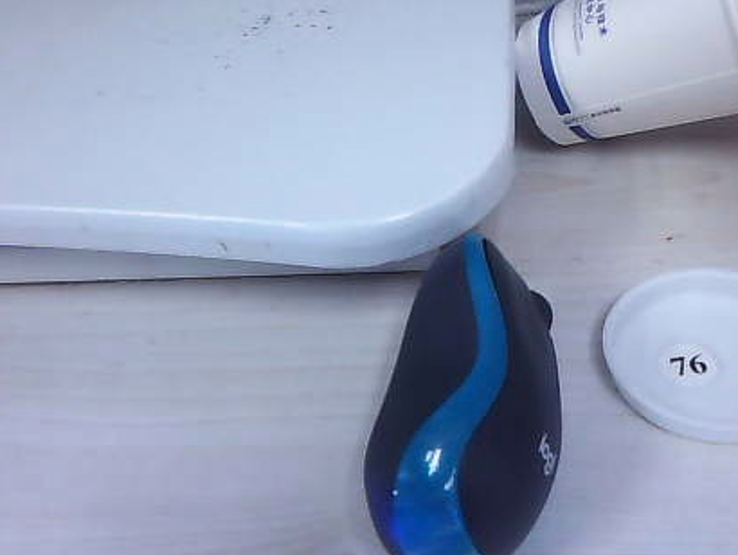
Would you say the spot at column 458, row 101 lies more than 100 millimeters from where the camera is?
Yep
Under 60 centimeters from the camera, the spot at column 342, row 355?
Yep
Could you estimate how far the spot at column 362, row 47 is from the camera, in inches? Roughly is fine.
12 inches from the camera.
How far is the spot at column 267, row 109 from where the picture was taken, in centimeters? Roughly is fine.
Roughly 29 centimeters.
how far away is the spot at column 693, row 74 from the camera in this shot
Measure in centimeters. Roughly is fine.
I'd estimate 27 centimeters.
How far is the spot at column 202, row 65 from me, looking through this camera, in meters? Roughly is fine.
Maybe 0.32 meters.
